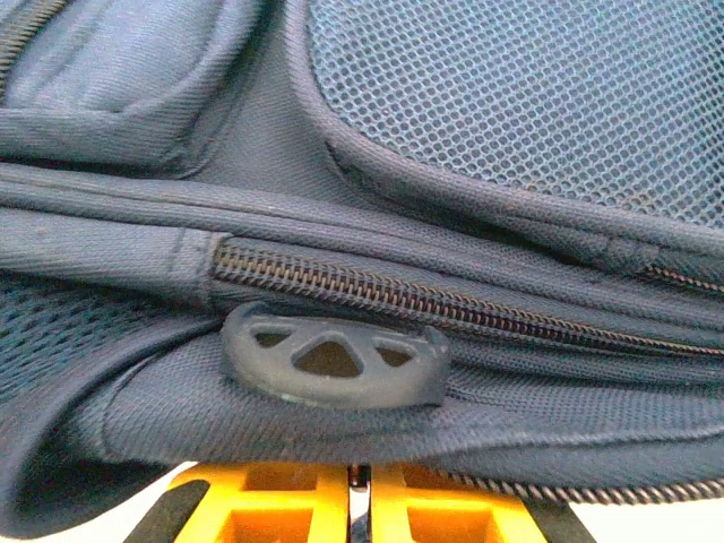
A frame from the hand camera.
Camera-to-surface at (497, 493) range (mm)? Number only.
60
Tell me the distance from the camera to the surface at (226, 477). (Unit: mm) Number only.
64
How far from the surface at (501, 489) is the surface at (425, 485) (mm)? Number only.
12
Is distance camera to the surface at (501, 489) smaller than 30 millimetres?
no
